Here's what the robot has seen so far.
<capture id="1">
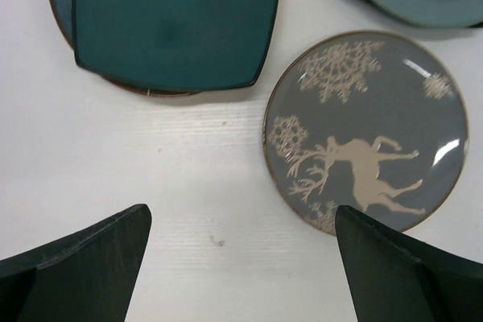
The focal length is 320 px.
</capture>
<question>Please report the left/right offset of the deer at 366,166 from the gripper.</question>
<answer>It comes to 12.4 centimeters right.</answer>
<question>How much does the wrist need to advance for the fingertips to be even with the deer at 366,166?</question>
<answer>13.8 centimeters in the pointing direction.</answer>
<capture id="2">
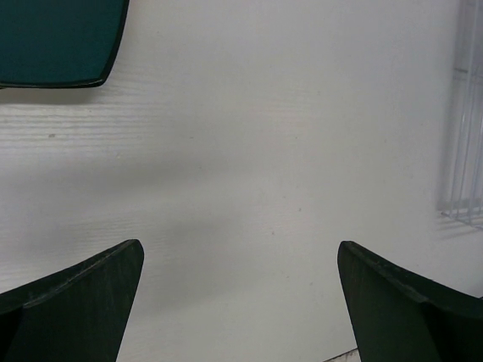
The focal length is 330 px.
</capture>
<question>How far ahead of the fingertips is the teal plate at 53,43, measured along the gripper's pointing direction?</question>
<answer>10.7 centimeters or so.</answer>
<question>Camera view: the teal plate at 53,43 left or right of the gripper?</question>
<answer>Left, as far as I can tell.</answer>
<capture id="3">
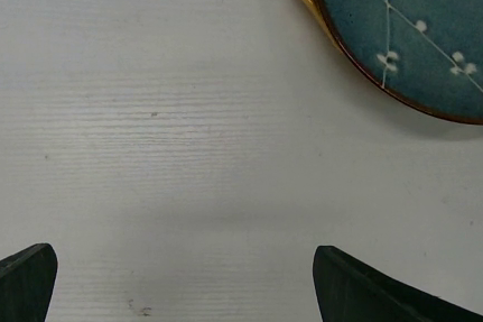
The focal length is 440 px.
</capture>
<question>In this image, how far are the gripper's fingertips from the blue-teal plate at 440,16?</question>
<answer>Around 23.6 centimeters, I'd say.</answer>
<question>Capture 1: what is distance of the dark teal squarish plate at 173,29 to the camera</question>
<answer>Close to 28.4 centimeters.</answer>
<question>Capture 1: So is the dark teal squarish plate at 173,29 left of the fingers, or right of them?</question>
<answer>Should be left.</answer>
